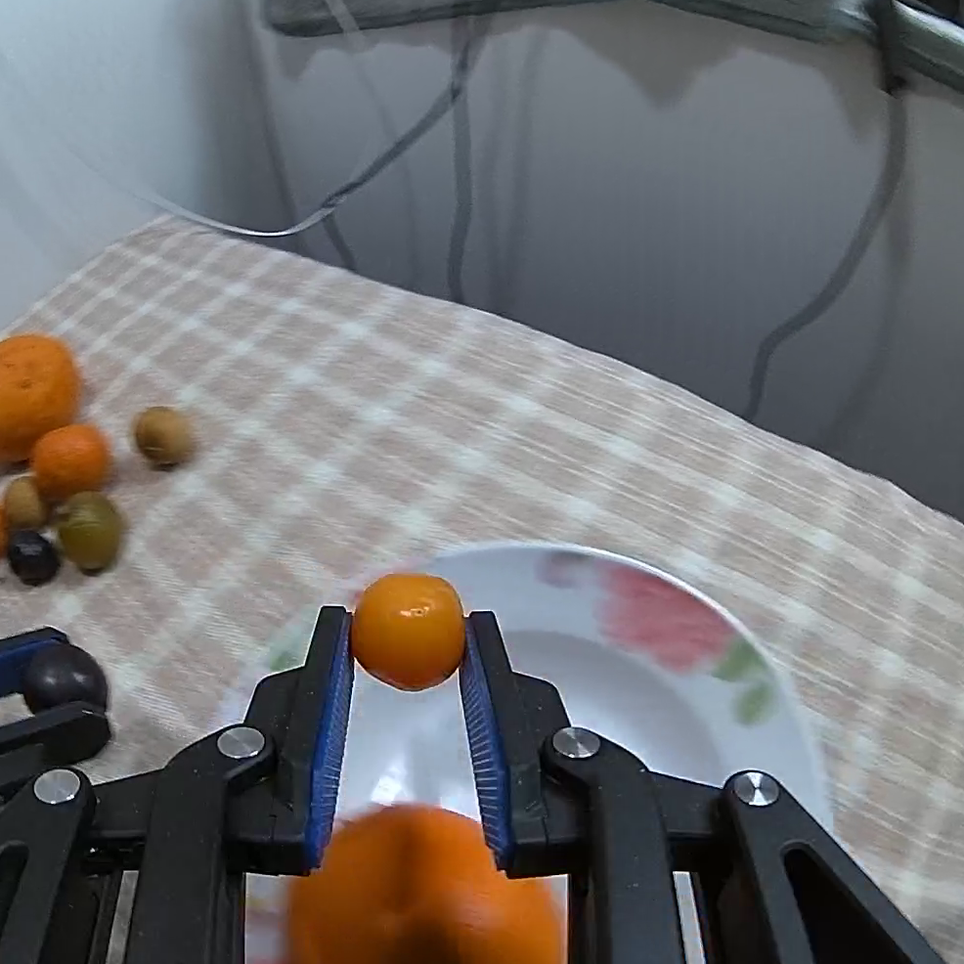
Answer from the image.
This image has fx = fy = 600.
> In an upside-down mirrored copy of this picture, flipped only top to bottom, which half holds the part of the plate at pixel x=777, y=720: left or right?
Right.
> Suppose the left side of the image were blacked out. Would the part of the plate at pixel x=777, y=720 be hidden?
No.
